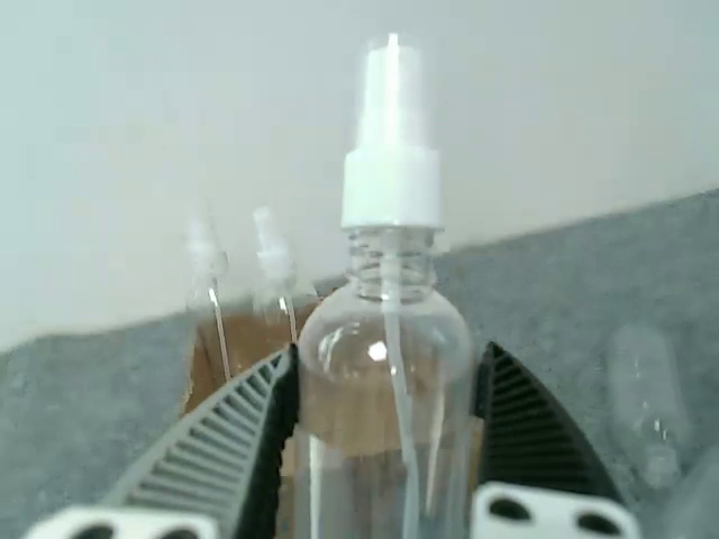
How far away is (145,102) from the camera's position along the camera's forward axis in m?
0.43

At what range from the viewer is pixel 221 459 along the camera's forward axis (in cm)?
9.0

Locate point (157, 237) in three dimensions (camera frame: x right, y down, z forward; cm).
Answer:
(-19.1, -3.1, 48.6)

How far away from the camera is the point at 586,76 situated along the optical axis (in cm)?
56.0

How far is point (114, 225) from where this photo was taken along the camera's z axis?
0.47m

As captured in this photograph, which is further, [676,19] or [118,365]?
[676,19]

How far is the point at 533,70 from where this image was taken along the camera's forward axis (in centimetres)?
53.7

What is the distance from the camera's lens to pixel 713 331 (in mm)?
407

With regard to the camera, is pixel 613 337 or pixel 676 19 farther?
pixel 676 19

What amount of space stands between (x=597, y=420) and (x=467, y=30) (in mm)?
370

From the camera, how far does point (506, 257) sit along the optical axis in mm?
520

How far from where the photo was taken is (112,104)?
42.3 cm

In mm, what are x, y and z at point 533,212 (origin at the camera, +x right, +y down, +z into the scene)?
(217, -71, 628)

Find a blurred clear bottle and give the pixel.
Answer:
[646, 398]

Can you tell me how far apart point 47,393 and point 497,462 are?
0.39 meters

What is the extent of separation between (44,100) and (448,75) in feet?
1.19

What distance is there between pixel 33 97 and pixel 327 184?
261mm

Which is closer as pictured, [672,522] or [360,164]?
[360,164]
